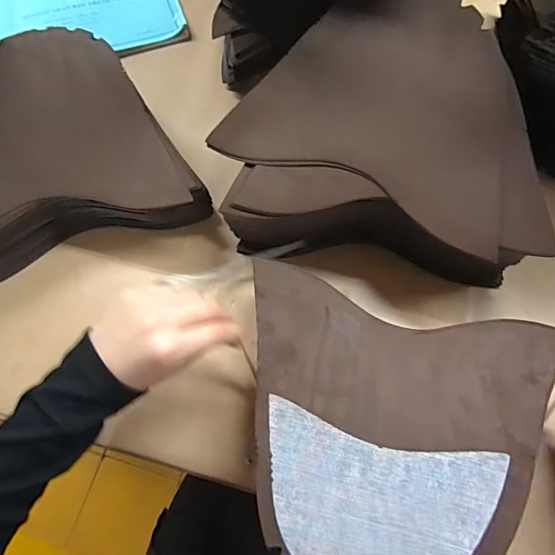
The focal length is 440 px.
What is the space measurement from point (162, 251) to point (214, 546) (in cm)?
29.9

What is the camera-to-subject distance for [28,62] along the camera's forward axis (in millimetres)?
436

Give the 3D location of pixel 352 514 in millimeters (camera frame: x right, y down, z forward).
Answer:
(50, 153, 311)

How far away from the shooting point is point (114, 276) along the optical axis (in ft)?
1.532

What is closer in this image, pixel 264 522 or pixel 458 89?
pixel 264 522

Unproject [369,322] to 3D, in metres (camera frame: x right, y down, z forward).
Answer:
(0.078, 0.035, 0.376)

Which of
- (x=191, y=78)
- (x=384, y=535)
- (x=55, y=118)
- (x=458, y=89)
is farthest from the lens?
(x=191, y=78)

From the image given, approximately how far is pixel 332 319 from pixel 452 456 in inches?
5.09

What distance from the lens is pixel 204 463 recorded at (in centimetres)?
40.4

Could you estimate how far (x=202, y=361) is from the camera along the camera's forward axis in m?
0.427

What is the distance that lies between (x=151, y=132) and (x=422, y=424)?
1.170 feet

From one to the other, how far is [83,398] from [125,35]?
0.475 meters

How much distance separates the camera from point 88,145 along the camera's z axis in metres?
0.422

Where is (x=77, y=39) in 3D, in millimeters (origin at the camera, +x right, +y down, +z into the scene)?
(-212, -253, 446)

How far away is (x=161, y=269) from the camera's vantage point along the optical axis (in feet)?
1.540

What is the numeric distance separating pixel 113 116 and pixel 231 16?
0.635ft

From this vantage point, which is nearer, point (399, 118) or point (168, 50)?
point (399, 118)

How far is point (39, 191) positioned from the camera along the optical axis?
1.377 ft

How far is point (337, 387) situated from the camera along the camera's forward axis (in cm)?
35.1

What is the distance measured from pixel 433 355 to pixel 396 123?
196 millimetres

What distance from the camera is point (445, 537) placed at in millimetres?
304

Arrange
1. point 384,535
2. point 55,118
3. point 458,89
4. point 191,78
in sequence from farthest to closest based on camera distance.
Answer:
point 191,78 > point 55,118 > point 458,89 > point 384,535

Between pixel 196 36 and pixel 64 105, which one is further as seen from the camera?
pixel 196 36
